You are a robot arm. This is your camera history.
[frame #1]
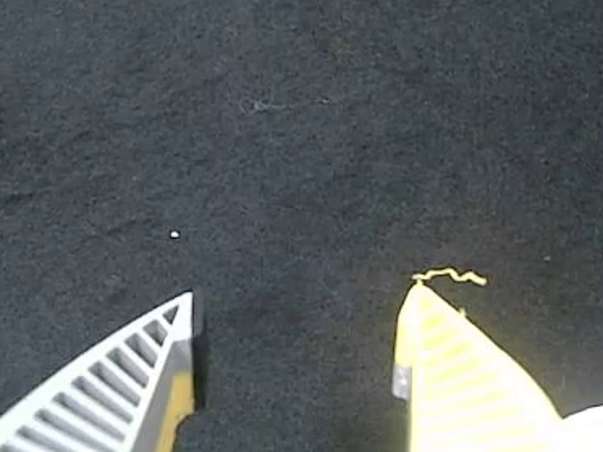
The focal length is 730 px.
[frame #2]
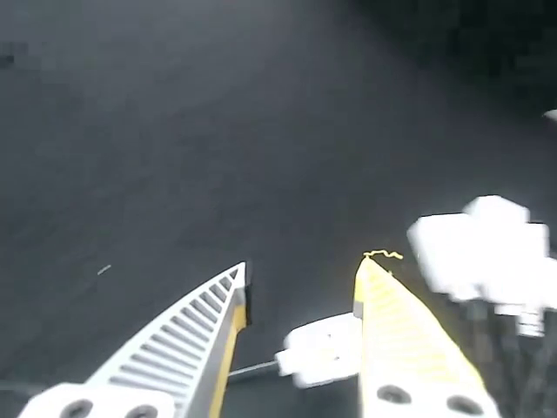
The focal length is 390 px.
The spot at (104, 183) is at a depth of 242 mm.
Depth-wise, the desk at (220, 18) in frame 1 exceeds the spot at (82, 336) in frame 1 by 46 mm.
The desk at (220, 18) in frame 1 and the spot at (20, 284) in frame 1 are 106 mm apart.
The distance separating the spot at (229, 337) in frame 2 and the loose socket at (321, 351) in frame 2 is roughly 105 mm.
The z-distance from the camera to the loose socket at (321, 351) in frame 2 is 199 mm.
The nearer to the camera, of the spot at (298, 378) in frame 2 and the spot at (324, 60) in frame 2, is the spot at (298, 378) in frame 2.
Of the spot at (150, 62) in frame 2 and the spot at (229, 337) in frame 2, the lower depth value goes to the spot at (229, 337) in frame 2.
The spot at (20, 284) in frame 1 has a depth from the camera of 193 mm.
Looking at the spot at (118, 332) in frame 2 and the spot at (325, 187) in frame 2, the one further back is the spot at (325, 187) in frame 2.
